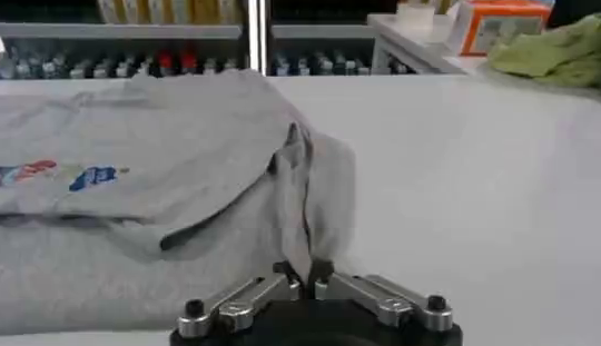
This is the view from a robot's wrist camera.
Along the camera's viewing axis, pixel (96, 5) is 115.5 cm out.
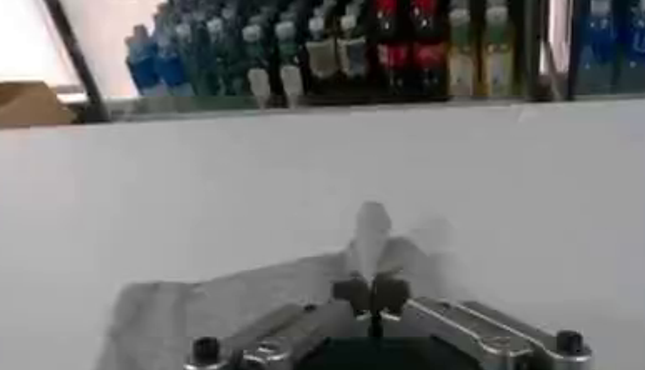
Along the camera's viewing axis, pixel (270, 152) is 33.4 cm out.
